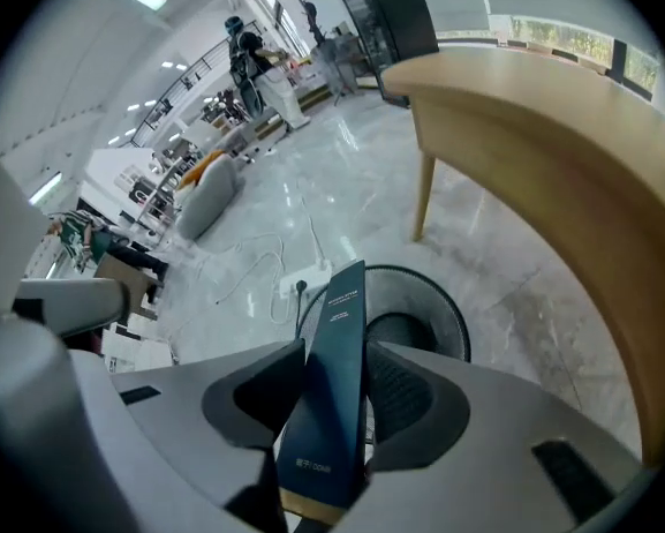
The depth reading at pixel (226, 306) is 31.3 inches.
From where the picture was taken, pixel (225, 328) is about 28.8 inches away.
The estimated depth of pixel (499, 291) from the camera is 13.2 inches.
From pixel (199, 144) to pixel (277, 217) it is 71.4 inches.
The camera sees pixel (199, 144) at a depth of 59.1 inches.
